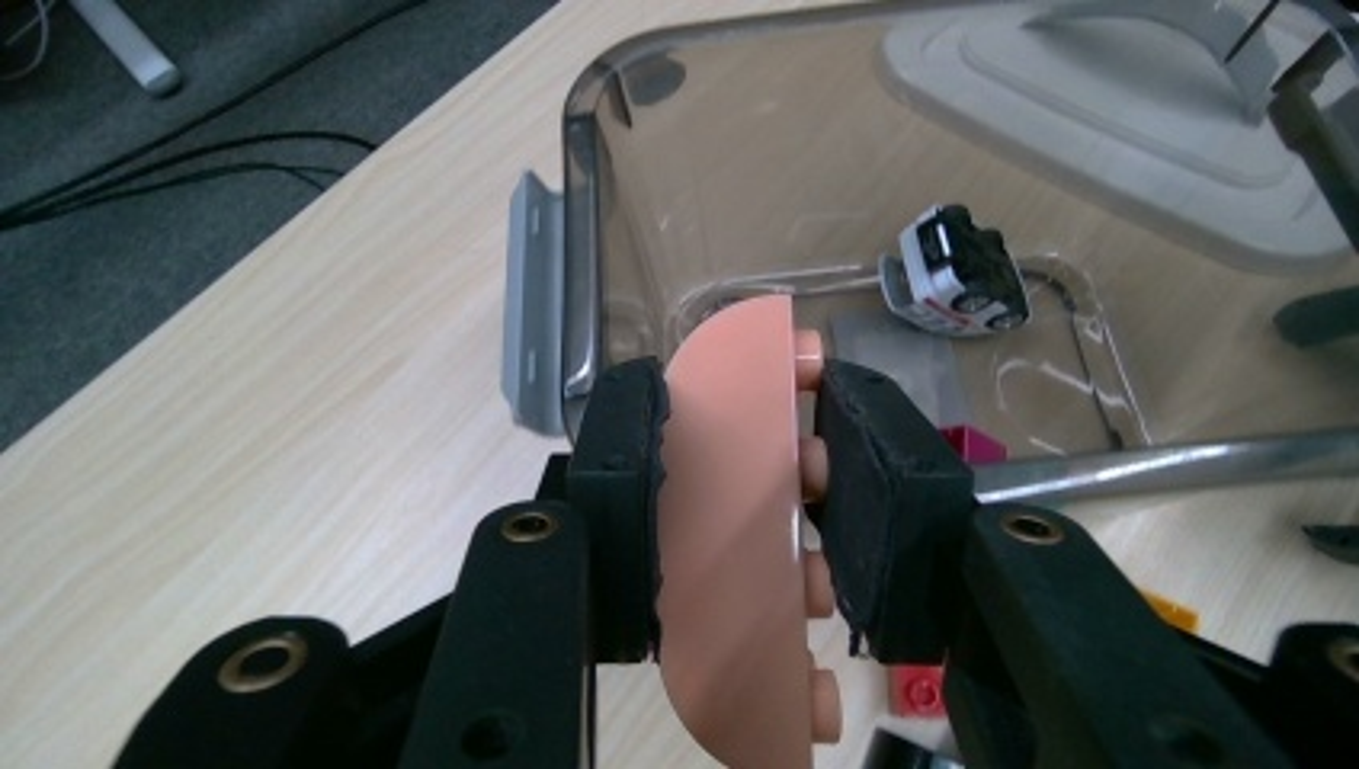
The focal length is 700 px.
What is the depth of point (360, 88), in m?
1.337
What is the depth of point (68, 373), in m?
1.114
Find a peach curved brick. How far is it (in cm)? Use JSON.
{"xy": [742, 546], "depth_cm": 9.6}
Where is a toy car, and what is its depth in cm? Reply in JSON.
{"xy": [956, 270], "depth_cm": 26.2}
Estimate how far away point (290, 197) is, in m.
1.234
